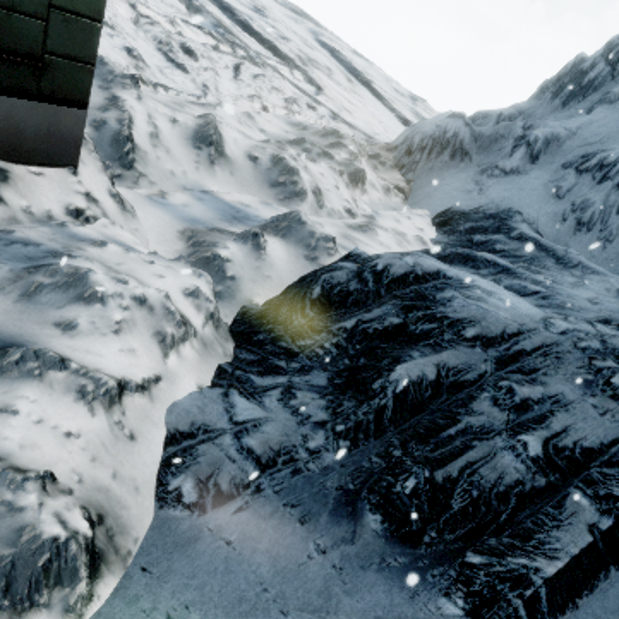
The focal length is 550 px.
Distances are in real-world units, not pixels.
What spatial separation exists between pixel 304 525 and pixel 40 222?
14.9 ft

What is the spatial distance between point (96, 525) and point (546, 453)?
370 centimetres

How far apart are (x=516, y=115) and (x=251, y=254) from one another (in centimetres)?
1856

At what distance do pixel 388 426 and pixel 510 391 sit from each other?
4.15 ft

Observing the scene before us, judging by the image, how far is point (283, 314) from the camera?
268 inches

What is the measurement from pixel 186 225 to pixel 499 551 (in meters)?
6.06

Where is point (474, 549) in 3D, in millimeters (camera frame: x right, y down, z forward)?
(1245, 1835, 4020)

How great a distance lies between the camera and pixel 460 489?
4.35 m

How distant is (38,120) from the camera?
6527mm

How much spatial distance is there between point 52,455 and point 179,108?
10282mm

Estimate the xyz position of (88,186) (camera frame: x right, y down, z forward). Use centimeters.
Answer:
(-286, -153, 721)

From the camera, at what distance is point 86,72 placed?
6774 mm

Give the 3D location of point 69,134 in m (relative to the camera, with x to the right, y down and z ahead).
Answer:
(-2.95, -2.07, 6.94)

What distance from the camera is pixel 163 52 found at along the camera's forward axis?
16325 millimetres

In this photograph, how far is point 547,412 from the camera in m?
5.20

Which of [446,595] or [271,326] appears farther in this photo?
[271,326]

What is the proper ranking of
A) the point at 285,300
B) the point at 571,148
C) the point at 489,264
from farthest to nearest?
the point at 571,148 → the point at 489,264 → the point at 285,300

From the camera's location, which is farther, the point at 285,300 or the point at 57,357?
the point at 285,300

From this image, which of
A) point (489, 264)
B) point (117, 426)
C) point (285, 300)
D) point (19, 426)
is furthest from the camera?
point (489, 264)

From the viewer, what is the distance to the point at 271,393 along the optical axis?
5.28 metres

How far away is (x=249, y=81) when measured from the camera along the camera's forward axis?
62.8 ft

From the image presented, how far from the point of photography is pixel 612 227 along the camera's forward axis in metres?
17.0

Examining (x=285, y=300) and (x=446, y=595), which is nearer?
(x=446, y=595)
